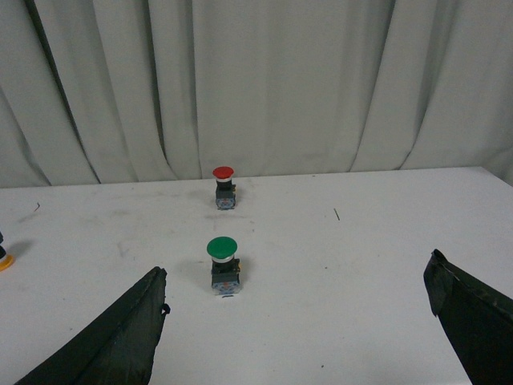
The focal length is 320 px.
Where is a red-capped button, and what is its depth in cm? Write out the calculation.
Location: (221, 172)
Endpoints: (212, 172), (233, 172)
Span in the image = 233 - 212 = 21 px
Actual span ~ 3.8 cm
Depth = focal length * actual span / span in the image = 320 * 3.8 / 21 = 57.9 cm
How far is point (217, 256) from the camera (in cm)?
39.3
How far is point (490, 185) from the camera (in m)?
0.659
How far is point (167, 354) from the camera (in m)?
0.358
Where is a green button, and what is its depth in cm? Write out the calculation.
Location: (221, 248)
Endpoints: (207, 247), (236, 247)
Span in the image = 236 - 207 = 29 px
Actual span ~ 3.7 cm
Depth = focal length * actual span / span in the image = 320 * 3.7 / 29 = 40.8 cm
